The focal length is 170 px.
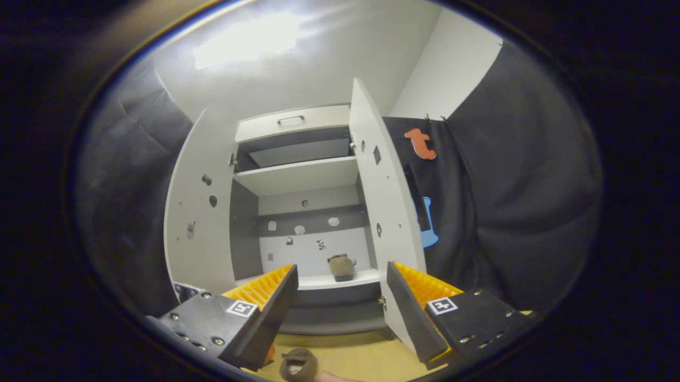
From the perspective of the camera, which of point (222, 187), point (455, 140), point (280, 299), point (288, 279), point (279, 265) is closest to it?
point (280, 299)

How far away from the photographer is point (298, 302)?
22.82 inches

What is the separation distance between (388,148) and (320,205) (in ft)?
1.896

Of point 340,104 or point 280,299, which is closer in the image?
point 280,299

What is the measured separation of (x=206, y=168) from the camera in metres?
0.382

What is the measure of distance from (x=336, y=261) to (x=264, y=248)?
0.440 metres

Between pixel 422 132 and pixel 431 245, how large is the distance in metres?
0.843

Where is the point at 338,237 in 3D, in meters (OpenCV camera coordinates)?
(-0.009, 0.220, 0.748)

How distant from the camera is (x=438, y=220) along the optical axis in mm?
835

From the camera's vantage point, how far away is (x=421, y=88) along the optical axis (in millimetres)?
1314

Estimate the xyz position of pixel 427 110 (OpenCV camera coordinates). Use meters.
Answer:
(0.833, -0.918, 1.279)

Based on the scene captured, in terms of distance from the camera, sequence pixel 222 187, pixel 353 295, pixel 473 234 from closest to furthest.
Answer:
pixel 222 187
pixel 353 295
pixel 473 234

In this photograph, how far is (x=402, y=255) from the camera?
10.13 inches

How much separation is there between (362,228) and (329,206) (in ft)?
0.638

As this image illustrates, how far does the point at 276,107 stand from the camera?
1675 millimetres

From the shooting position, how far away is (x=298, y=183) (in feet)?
2.449

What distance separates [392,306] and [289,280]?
0.362 metres

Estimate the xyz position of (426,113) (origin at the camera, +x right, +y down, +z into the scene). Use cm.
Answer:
(82.4, -89.7, 130.8)

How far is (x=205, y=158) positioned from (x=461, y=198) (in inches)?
49.23

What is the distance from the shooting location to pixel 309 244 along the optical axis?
73.6cm

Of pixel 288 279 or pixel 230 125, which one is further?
pixel 230 125

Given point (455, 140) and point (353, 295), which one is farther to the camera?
point (455, 140)

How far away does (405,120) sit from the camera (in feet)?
3.489
